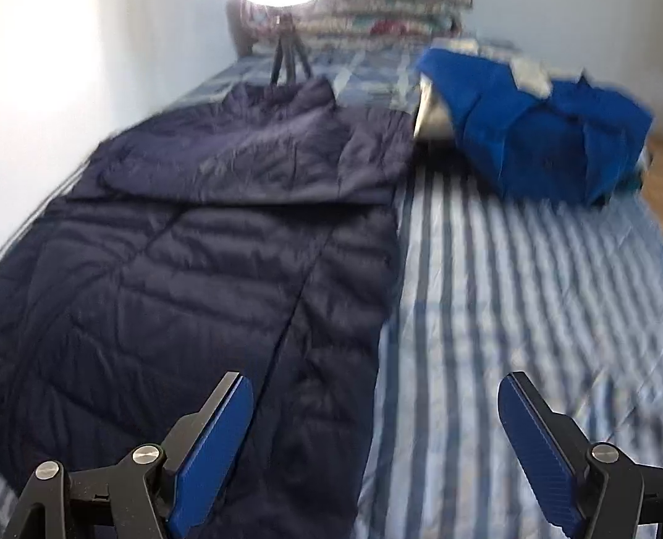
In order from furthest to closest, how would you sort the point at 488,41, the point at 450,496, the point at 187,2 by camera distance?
1. the point at 488,41
2. the point at 187,2
3. the point at 450,496

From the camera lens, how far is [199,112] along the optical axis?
0.667 m

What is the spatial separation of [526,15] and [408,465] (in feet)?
5.796

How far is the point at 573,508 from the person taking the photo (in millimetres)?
55

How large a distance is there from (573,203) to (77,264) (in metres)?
0.544

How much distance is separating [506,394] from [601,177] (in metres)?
0.375

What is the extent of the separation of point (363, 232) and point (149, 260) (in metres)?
0.204

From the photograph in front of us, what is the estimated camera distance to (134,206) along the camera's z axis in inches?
17.35

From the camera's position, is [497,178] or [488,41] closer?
[497,178]

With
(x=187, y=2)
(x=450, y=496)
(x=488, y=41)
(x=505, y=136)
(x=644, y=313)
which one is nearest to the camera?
(x=450, y=496)

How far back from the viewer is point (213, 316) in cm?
28.0

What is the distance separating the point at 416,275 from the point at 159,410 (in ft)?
0.772

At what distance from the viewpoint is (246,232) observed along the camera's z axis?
37.0 centimetres

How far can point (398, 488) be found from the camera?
20.5 cm

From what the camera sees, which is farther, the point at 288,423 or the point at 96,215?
the point at 96,215

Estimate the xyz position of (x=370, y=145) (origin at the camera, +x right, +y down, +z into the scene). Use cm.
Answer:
(4.7, -15.8, 47.2)

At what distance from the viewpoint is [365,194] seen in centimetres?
37.5

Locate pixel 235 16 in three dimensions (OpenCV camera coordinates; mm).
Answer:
(-355, -865, 1095)

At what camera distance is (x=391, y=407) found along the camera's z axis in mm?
246

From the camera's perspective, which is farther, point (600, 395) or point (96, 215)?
point (96, 215)

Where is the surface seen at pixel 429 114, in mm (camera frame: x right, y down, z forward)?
(115, -189, 428)

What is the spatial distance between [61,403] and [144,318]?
0.098 m

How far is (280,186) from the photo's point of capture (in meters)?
0.406
